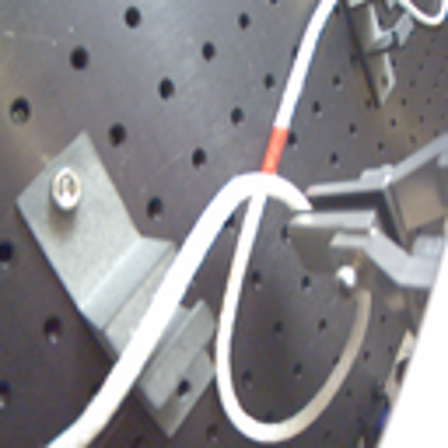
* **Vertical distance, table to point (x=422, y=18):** 0 cm
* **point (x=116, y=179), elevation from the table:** 0 cm
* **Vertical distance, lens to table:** 12 cm
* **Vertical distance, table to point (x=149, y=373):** 3 cm
